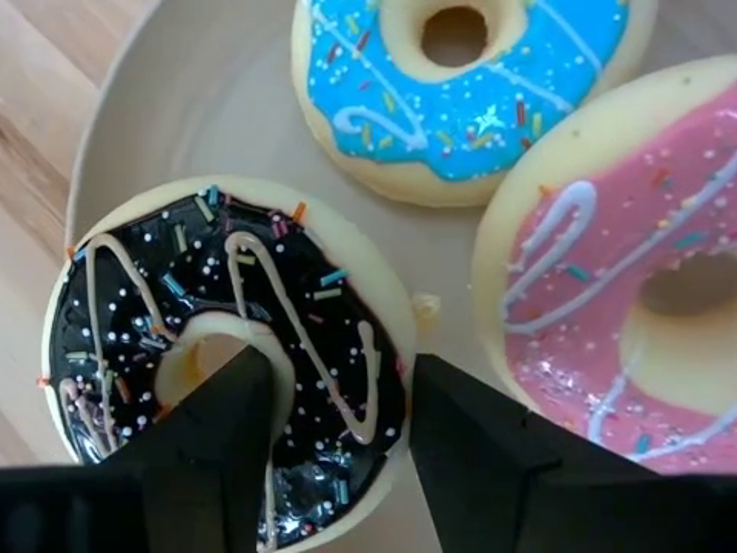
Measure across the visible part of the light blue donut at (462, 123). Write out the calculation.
True size ≈ 6.2 cm
Edge pixels: (307, 91), (588, 91)
Size in pixels = 588 − 307 = 281 px
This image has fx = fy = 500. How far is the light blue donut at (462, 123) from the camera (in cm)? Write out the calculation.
Depth = focal length × true size / size in pixels = 500 × 6.2 / 281 = 11.0 cm
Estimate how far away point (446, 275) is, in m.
0.139
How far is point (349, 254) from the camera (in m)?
0.095
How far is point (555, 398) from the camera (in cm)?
10.7
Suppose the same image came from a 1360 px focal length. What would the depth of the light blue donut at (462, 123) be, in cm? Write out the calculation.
Depth = focal length × true size / size in pixels = 1360 × 6.2 / 281 = 30.0 cm
